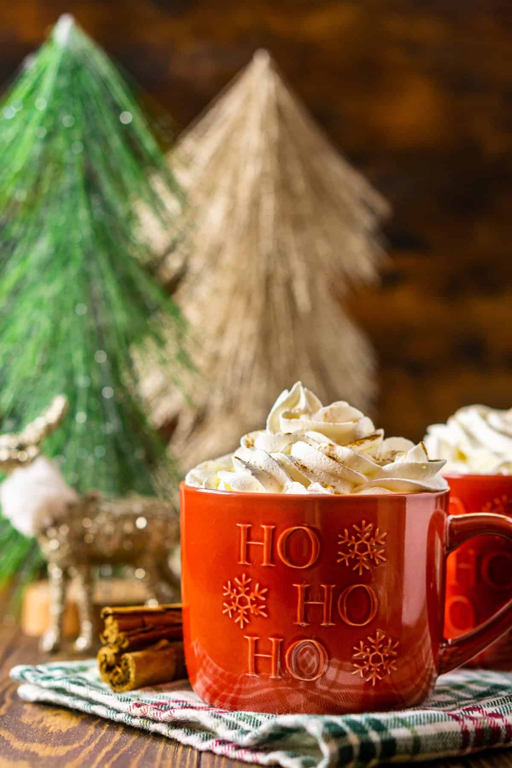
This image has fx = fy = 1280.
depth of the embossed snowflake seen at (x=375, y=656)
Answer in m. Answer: 0.456 m
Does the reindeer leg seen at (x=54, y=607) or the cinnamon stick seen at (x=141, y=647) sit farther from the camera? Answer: the reindeer leg
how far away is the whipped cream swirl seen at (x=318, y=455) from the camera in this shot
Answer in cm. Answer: 46.2 cm
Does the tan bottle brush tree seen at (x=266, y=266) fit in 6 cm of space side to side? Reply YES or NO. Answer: NO
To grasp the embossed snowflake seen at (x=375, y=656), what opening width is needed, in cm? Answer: 1.7 cm
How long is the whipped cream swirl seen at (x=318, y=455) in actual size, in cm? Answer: 9.2 cm
